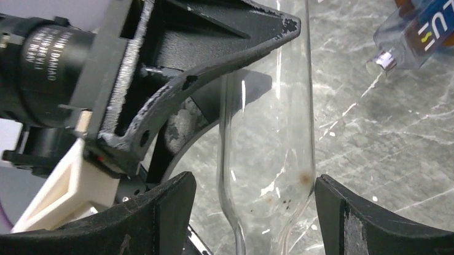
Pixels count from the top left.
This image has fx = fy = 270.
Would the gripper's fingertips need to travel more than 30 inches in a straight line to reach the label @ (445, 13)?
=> No.
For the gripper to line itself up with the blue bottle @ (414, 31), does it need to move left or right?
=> right
